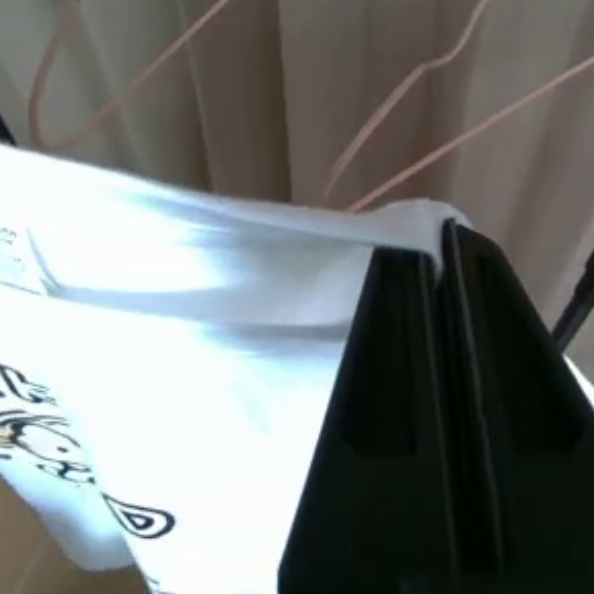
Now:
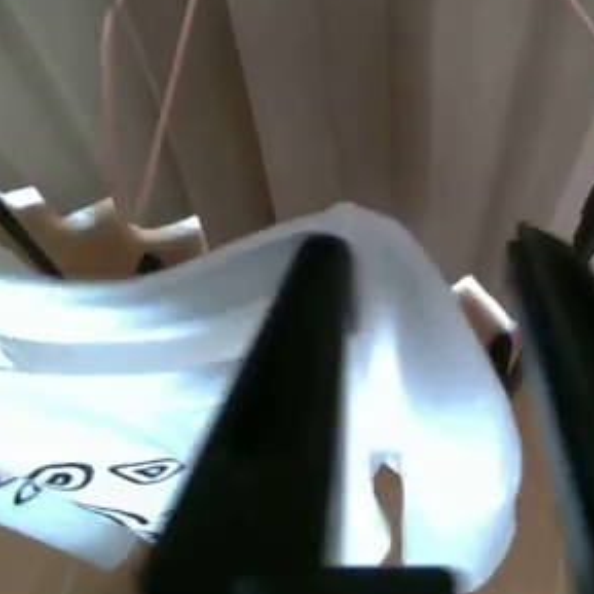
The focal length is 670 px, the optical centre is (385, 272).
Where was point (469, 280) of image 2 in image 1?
hidden
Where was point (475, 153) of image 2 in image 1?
[496, 199]
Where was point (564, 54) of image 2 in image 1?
[592, 116]
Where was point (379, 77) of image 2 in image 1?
[414, 113]
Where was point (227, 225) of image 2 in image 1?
hidden
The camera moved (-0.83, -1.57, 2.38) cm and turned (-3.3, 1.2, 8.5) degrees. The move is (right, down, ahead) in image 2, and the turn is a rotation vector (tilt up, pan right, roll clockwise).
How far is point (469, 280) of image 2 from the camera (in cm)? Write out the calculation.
In image 1: hidden, so can't triangulate
Estimated depth ~ 137.5 cm
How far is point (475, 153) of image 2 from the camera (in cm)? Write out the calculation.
In image 1: (496, 199)
Lens distortion: small
With the camera's turn undone = (496, 199) rotated by (3.3, -1.2, -8.5) degrees = (468, 145)
Parallax in y = 145 - 153 = -8 px, too small to triangulate
Estimated depth ~ 98.6 cm
